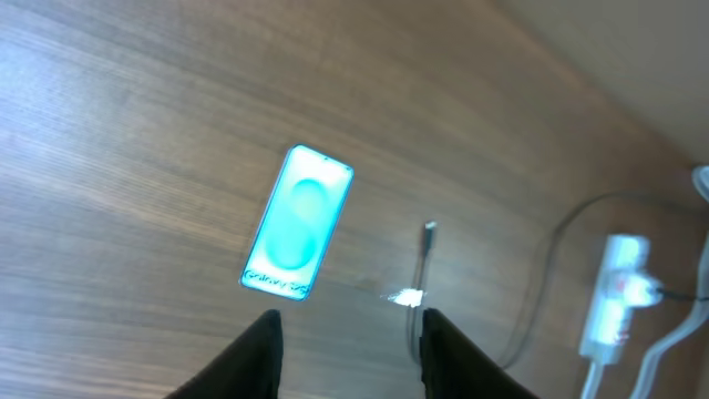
Q1. Does a 0.2 metres opening suffice to grasp the phone across its width? True or false?
A1. true

Q2. What would the phone measure tip to tip in m?
A2. 0.15

